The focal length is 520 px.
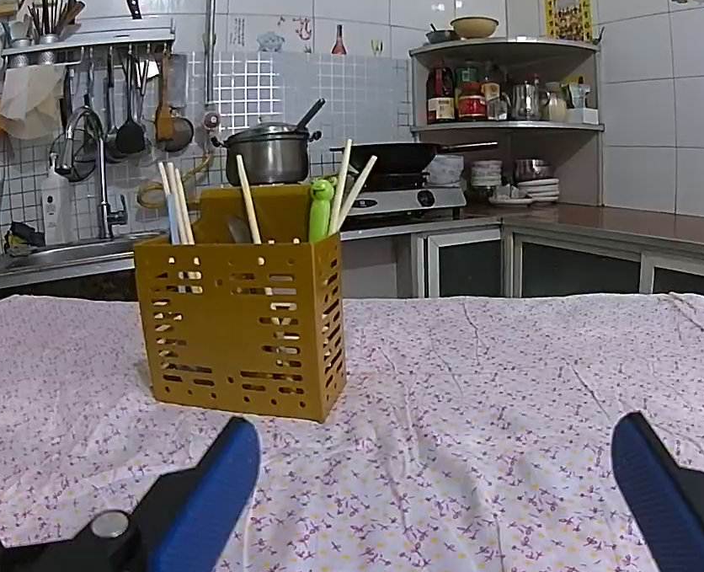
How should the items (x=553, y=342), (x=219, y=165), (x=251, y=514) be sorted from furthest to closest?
1. (x=219, y=165)
2. (x=553, y=342)
3. (x=251, y=514)

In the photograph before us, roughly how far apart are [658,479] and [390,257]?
1.41 meters

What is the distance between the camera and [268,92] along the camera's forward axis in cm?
175.0

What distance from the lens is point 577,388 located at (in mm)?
382

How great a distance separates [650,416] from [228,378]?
0.32m

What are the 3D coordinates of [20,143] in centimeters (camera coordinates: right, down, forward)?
(-111.1, -44.9, 140.8)

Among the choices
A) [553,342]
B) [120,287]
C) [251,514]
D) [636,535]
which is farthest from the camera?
[120,287]

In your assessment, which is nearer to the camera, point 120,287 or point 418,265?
point 120,287

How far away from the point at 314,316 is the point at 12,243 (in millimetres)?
1434

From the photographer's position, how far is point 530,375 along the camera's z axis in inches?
16.42

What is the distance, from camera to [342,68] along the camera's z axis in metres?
1.86

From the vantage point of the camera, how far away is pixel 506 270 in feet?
5.16

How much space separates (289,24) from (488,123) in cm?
82.4

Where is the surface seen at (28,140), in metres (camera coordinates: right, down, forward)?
(-1.086, -0.460, 1.418)

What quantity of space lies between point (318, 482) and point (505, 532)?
0.12m

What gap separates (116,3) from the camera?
144.8 cm

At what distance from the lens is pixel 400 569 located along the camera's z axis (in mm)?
220

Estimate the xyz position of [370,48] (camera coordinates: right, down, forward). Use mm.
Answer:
(51, -929, 1887)

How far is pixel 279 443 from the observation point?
1.131 feet

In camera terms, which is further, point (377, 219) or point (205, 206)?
point (377, 219)

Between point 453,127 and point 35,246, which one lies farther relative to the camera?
point 453,127

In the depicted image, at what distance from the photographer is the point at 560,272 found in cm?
141.9

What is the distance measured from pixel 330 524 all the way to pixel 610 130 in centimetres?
192.3
